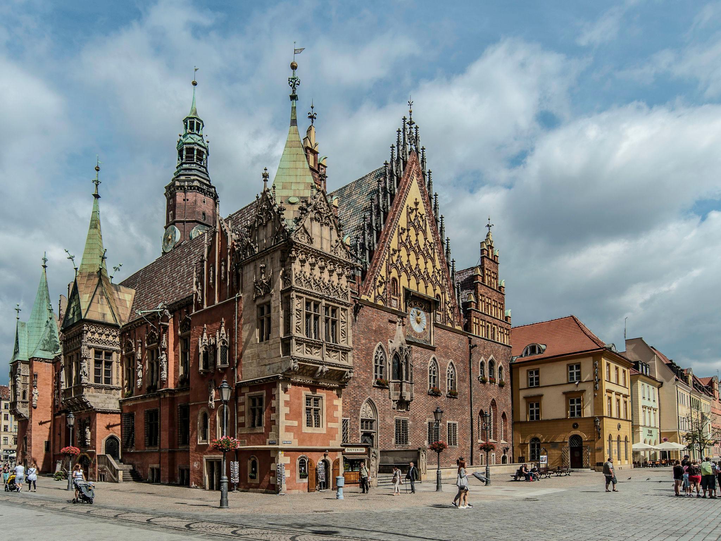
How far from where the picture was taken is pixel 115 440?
142 ft

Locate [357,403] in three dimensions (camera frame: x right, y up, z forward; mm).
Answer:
(-165, -7307, 36344)

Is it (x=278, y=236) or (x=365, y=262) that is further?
(x=365, y=262)

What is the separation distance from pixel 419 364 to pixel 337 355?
10.6 m

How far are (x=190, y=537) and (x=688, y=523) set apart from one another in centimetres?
1321

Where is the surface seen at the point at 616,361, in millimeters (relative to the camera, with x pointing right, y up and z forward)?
(20715, -7379, 53250)

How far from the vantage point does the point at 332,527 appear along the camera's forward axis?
1727cm

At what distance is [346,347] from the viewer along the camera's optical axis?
3297cm

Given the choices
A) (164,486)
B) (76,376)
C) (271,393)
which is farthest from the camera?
(76,376)

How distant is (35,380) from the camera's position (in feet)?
173

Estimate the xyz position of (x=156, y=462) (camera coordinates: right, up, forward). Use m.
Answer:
(-12.20, -11.51, 39.44)

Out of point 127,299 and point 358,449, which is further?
point 127,299

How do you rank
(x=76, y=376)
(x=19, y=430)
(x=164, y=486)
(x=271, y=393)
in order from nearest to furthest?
(x=271, y=393) → (x=164, y=486) → (x=76, y=376) → (x=19, y=430)

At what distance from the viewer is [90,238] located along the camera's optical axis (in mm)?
48469

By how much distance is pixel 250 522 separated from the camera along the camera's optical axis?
1875 cm

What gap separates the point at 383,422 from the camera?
38031 mm

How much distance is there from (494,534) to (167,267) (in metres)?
35.4

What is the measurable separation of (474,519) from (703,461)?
46.4 feet

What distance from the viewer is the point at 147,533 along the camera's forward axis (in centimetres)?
1585

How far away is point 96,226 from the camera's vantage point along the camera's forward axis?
49.1m

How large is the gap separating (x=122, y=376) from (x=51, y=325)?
15.1m

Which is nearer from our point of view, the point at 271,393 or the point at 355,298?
the point at 271,393

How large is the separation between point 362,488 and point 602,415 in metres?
26.8
